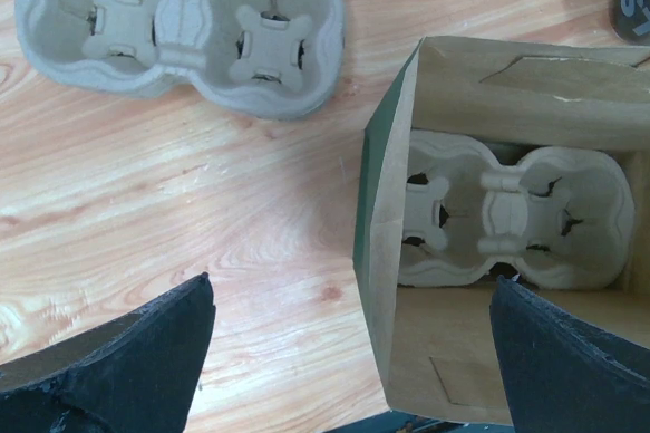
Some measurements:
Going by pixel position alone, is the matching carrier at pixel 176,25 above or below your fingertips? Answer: The matching carrier at pixel 176,25 appears above the fingertips in the photo.
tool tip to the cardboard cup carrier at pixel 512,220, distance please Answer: Looks like 24.8 centimetres.
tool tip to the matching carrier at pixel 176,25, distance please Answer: Looks like 25.6 centimetres.
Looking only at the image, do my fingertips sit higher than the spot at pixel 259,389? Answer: Yes.
